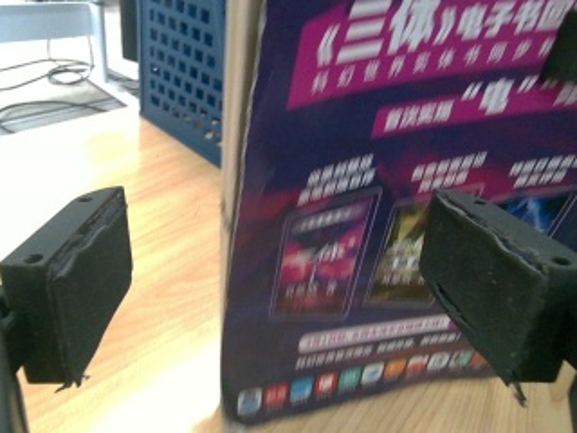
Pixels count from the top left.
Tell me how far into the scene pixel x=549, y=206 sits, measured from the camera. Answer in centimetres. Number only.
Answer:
18.9
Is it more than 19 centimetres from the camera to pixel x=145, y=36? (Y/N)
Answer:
Y
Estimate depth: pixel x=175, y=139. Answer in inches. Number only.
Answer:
17.2
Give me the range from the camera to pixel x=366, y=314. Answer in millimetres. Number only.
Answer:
194
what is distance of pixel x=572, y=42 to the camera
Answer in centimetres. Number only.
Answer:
13.9
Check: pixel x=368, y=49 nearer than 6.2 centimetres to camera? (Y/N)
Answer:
N
